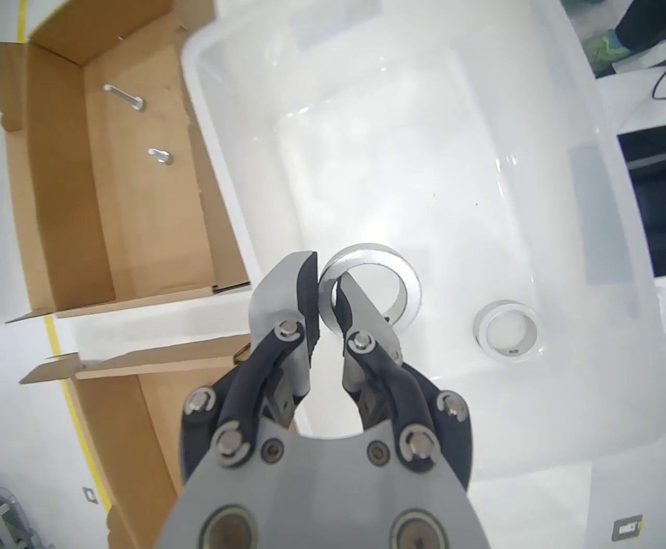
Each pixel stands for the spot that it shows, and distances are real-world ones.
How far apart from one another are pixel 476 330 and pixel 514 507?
18.3cm

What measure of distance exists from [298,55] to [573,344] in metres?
0.318

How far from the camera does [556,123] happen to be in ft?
0.588

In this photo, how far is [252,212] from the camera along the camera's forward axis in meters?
0.157

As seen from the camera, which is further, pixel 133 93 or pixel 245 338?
pixel 133 93

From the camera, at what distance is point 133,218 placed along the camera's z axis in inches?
11.07

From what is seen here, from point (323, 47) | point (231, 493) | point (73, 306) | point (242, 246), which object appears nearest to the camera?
point (231, 493)

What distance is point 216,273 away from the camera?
0.189 meters

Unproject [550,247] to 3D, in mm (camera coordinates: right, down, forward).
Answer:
(180, -24, 190)

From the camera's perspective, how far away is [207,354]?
207 millimetres

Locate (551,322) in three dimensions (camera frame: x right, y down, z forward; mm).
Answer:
(185, 36, 193)

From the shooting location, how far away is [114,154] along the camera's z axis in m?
0.280

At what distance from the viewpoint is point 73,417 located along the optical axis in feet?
4.749

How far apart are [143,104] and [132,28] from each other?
0.305ft

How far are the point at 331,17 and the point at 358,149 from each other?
3.61 inches

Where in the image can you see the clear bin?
[416, 156]

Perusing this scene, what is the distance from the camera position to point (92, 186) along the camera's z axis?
28.8 centimetres

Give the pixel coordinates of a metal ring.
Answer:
(411,283)

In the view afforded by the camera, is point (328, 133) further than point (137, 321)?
No
